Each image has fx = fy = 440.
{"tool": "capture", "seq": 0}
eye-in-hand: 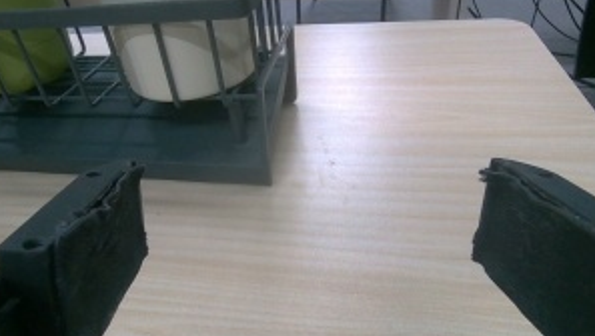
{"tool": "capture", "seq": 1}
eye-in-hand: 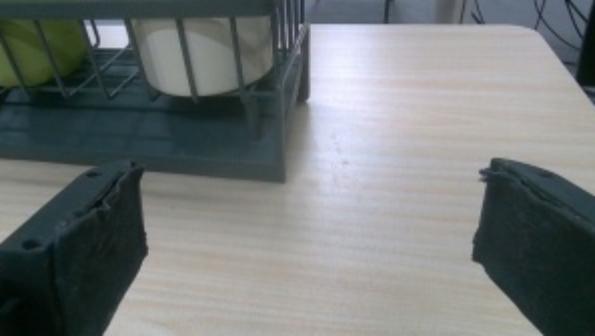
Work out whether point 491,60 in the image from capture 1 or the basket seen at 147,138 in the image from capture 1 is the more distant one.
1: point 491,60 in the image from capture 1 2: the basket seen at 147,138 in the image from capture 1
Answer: 1: point 491,60 in the image from capture 1
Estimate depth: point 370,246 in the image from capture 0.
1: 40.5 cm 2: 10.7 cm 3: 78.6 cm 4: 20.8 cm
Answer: 4: 20.8 cm
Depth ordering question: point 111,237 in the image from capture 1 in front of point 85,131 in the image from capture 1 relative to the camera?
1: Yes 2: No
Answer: 1: Yes
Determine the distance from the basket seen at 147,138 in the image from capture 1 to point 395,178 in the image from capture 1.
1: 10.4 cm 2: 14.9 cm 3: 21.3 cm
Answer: 2: 14.9 cm
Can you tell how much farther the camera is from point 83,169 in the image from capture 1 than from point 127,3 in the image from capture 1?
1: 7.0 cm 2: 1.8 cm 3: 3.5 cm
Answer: 1: 7.0 cm
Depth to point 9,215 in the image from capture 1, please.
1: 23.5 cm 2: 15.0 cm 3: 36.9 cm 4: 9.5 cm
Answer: 1: 23.5 cm
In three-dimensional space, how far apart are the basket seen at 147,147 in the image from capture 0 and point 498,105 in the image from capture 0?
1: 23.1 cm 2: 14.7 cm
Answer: 1: 23.1 cm
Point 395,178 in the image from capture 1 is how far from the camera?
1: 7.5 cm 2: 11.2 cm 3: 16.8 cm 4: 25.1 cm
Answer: 4: 25.1 cm
